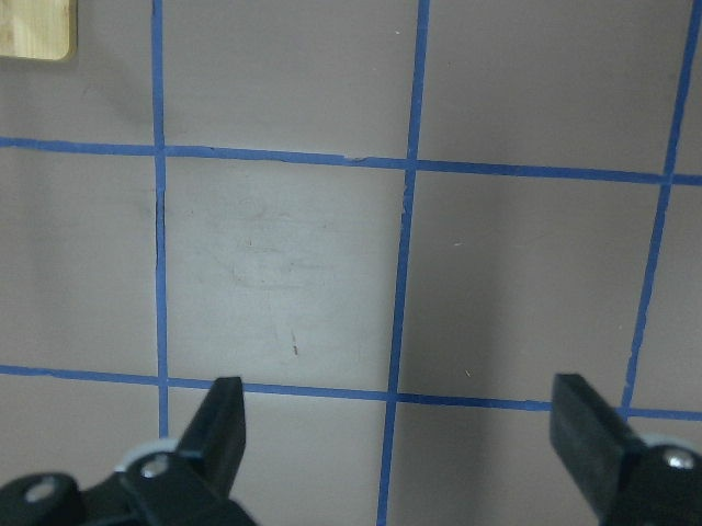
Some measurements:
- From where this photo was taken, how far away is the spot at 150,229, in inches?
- Roughly 19.7 in from the viewpoint.
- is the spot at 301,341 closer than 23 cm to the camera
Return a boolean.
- false
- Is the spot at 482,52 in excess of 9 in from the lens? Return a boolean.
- true
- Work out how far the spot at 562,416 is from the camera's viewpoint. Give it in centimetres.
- Depth: 13.2 cm.
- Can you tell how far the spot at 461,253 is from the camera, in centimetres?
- Approximately 49.5 cm.
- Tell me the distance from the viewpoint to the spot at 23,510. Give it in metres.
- About 0.086 m from the camera.
